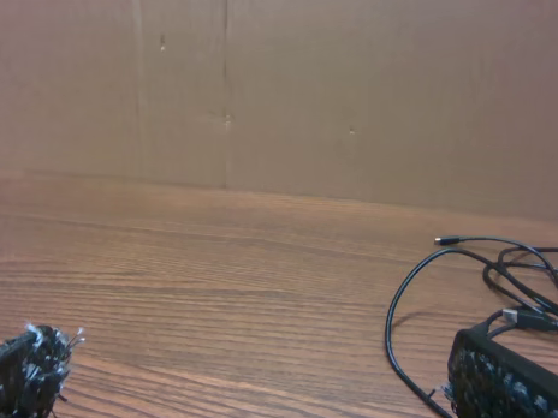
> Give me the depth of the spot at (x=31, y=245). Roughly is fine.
roughly 47cm
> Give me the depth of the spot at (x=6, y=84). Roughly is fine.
roughly 63cm
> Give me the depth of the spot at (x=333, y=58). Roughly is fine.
roughly 55cm
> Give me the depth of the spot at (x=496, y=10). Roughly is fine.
roughly 50cm
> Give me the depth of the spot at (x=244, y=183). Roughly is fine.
roughly 65cm
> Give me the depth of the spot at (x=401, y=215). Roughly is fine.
roughly 59cm
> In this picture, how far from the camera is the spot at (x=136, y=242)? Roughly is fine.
roughly 49cm
